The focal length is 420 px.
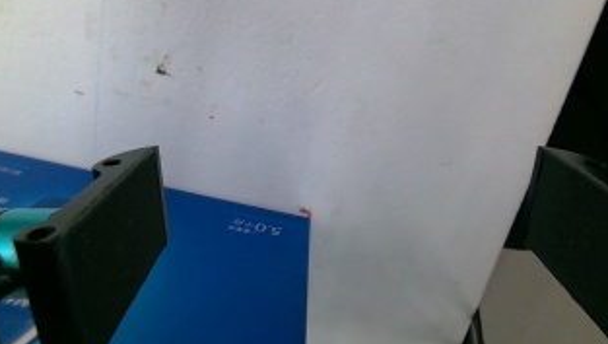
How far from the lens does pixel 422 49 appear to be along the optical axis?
258 mm

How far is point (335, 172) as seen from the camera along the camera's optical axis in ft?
0.944

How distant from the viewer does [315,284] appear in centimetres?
32.0

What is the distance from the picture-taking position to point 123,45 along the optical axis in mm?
260

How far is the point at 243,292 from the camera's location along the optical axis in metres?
0.209

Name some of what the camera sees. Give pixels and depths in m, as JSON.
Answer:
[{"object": "blue box", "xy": [216, 304], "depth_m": 0.198}]

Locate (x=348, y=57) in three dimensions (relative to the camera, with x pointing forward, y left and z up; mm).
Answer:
(261, -28, 71)

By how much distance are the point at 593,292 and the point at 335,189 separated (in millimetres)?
214

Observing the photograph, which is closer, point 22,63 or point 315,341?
point 22,63

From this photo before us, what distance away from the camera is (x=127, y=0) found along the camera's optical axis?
251 mm

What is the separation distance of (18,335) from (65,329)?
11.0cm

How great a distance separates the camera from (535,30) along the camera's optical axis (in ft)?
0.829

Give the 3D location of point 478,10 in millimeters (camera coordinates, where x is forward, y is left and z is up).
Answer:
(249, -106, 97)

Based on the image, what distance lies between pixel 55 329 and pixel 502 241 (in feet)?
0.990

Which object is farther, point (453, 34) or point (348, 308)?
point (348, 308)

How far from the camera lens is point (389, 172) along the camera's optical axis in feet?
0.942

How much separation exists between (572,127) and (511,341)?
0.953 m

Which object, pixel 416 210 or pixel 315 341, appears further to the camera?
pixel 315 341
